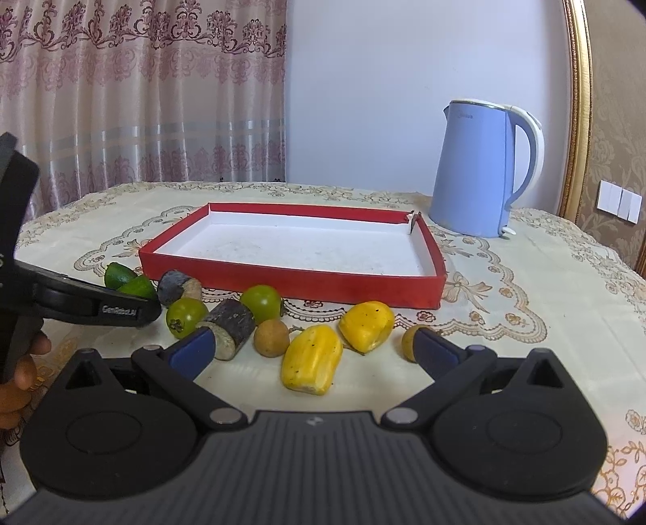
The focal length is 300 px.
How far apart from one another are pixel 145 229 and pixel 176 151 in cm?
74.4

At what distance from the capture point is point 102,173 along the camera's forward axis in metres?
0.864

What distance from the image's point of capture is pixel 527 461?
1.35 inches

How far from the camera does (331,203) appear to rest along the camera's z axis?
23.08 inches

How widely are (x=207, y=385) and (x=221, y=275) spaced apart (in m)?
0.122

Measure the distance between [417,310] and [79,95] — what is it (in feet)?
3.591

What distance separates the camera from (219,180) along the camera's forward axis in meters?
1.249

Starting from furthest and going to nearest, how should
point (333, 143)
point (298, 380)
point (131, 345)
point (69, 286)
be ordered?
point (333, 143) → point (131, 345) → point (298, 380) → point (69, 286)

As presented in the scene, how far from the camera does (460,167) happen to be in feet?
1.467

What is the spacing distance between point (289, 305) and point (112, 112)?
3.389 ft

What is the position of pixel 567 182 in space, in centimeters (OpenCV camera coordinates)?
(76.5, -22.2, 64.5)

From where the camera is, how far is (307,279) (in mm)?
267

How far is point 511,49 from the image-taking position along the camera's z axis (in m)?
0.680

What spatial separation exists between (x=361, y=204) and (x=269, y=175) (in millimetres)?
991

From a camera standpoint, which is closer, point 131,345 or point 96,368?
point 96,368

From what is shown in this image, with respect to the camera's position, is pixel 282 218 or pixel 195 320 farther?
pixel 282 218

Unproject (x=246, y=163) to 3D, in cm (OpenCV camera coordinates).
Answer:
(-31.3, -43.4, 134.8)

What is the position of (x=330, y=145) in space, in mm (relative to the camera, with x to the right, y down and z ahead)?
(78, -501, 1297)

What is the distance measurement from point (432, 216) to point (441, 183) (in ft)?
0.215

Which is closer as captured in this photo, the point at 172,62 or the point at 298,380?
the point at 298,380

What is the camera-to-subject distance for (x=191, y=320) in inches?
8.19

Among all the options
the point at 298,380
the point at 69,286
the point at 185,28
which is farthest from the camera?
the point at 185,28

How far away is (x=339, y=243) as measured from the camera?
15.68 inches
